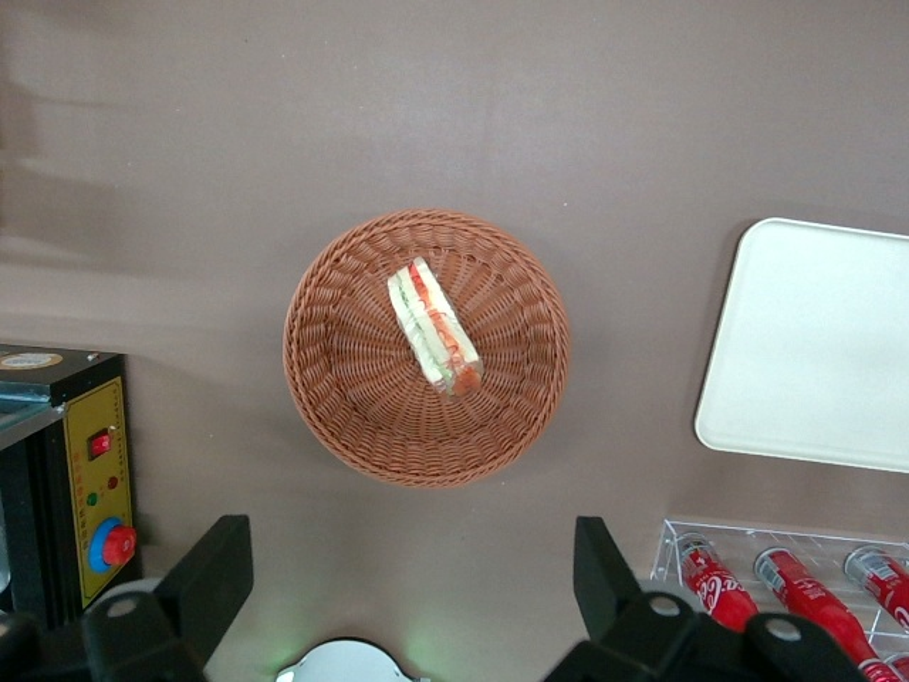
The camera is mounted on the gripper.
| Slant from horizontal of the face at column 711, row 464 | 0° |
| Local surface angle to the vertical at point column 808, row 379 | 89° |
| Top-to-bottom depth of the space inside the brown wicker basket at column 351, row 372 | 45 millimeters |
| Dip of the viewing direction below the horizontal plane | 77° |
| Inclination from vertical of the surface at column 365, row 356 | 88° |
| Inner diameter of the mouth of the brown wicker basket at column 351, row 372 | 273 millimeters |
